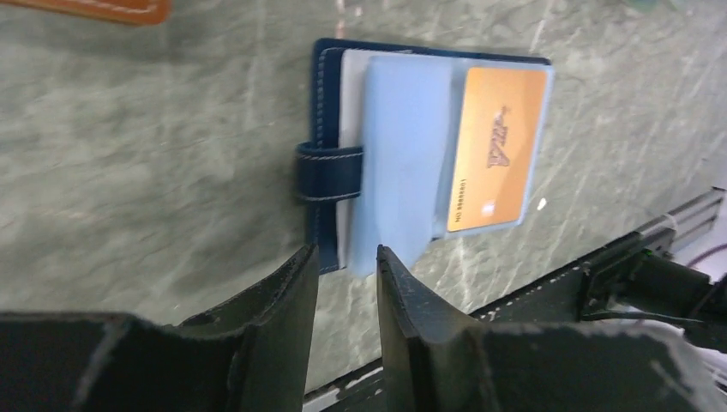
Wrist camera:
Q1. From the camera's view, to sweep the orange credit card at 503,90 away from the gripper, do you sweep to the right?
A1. yes

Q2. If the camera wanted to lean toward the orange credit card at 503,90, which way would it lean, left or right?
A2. right

